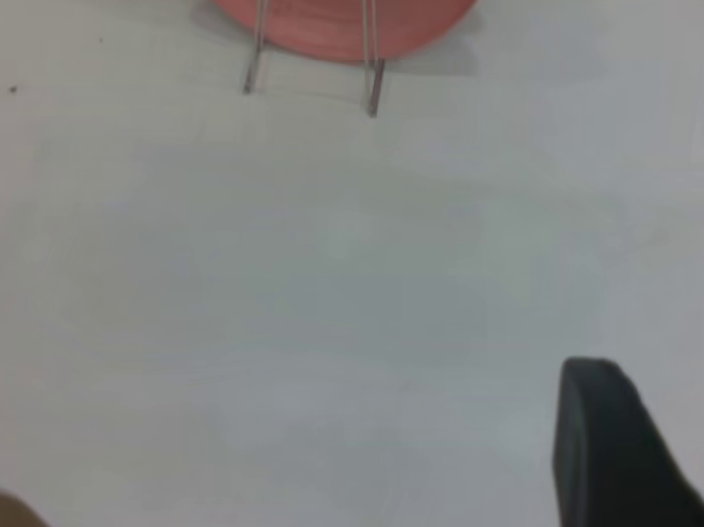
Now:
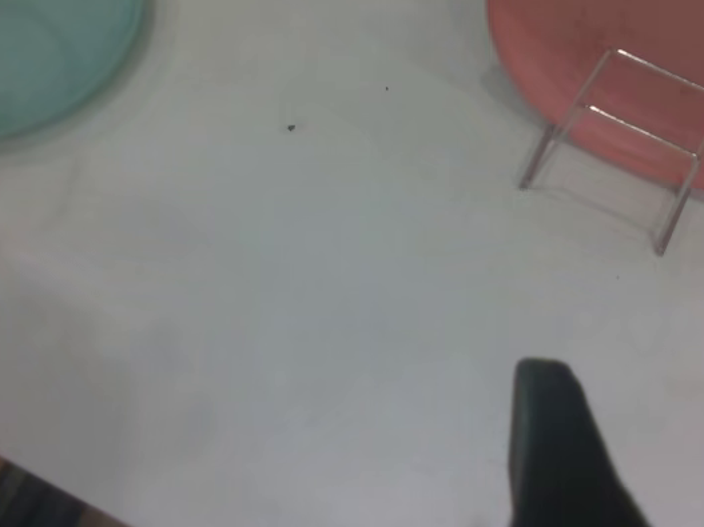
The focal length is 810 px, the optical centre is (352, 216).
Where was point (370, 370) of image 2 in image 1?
[145, 270]
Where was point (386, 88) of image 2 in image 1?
[102, 40]
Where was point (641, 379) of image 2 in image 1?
[384, 212]
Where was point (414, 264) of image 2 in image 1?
[165, 174]
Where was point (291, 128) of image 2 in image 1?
[14, 90]
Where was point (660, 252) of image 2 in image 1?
[372, 114]
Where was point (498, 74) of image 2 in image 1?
[202, 10]
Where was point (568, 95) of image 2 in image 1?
[262, 3]
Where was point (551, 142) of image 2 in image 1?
[262, 53]
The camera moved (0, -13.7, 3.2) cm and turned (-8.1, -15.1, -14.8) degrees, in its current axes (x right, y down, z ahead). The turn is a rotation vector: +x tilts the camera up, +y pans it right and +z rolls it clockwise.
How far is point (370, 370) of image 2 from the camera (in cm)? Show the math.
Same point in image 1: (145, 270)
Lens distortion: small
Without the rotation = (145, 270) rotated by (8.1, 15.1, 14.8) degrees = (368, 130)
Disparity in y = 130 − 370 = -240 px
Pixels from centre = 130 − 216 = -86 px
Depth = (focal length × move down − pixels from centre × move ahead) ÷ disparity = (810 × (-13.7) − (-86) × 3.2) ÷ (-240) = (-11097 − (-275.2)) ÷ (-240) = -10821.8 ÷ (-240) = 45.1 cm
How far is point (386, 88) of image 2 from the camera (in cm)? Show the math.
Same point in image 1: (102, 40)
Lens distortion: small
Without the rotation = (102, 40) rotated by (8.1, 15.1, 14.8) degrees = (383, -107)
Disparity in y = -107 − 88 = -195 px
Pixels from centre = -107 − 216 = -323 px
Depth = (focal length × move down − pixels from centre × move ahead) ÷ disparity = (810 × (-13.7) − (-323) × 3.2) ÷ (-195) = (-11097 − (-1033.6)) ÷ (-195) = -10063.4 ÷ (-195) = 51.6 cm
